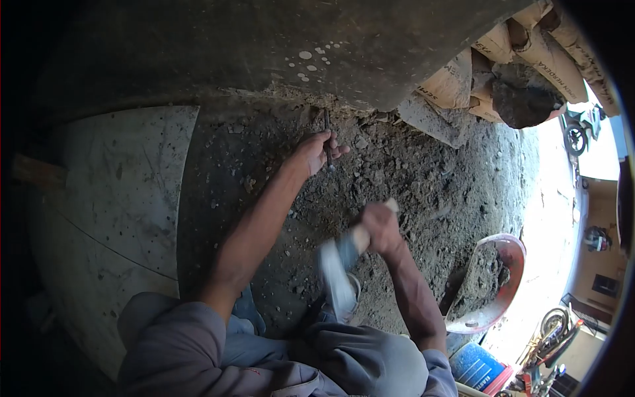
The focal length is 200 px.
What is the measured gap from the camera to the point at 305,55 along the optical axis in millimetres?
211

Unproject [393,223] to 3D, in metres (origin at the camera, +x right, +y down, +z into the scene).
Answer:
(0.130, 0.031, 0.362)

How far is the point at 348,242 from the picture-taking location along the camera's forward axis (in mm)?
305

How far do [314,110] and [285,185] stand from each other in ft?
0.88

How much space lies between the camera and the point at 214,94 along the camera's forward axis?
13.53 inches

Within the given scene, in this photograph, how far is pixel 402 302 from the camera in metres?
0.36

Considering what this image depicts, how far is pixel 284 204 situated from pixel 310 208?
188mm

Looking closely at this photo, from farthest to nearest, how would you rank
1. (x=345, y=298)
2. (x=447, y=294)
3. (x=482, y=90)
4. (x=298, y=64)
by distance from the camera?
(x=447, y=294), (x=482, y=90), (x=345, y=298), (x=298, y=64)

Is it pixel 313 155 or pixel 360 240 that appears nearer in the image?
pixel 360 240

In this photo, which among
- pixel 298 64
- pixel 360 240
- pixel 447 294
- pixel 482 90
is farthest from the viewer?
pixel 447 294

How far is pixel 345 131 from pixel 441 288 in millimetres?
644

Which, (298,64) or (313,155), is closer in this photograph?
(298,64)

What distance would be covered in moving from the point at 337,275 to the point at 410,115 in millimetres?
391

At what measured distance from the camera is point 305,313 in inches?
21.50

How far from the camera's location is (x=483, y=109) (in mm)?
444

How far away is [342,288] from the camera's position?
0.28 metres

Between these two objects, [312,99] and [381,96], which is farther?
[312,99]

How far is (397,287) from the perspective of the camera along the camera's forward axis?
36.9 centimetres

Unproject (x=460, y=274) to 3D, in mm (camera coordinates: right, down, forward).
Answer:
(521, 256, 613)

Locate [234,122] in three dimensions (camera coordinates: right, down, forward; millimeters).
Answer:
(-245, -234, 491)

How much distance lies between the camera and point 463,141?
0.48m

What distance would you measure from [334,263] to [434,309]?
0.25 metres

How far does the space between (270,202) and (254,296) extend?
0.37 metres
